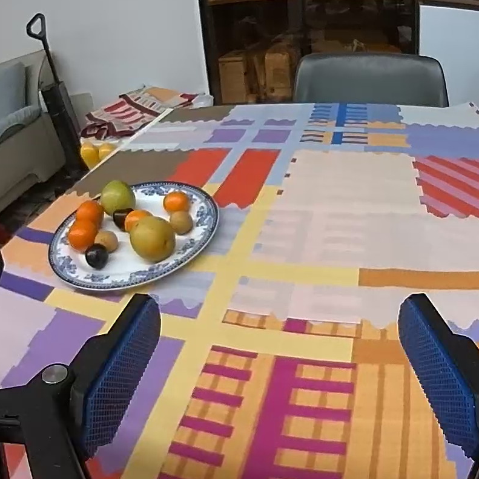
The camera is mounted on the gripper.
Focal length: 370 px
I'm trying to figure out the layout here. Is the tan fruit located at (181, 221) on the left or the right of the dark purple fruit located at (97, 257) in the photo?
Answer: Right
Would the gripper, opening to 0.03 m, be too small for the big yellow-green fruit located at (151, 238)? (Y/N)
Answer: Y
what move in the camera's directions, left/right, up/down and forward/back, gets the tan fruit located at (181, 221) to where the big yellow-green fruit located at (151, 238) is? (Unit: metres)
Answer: 0.017 m left / 0.013 m down / 0.057 m back
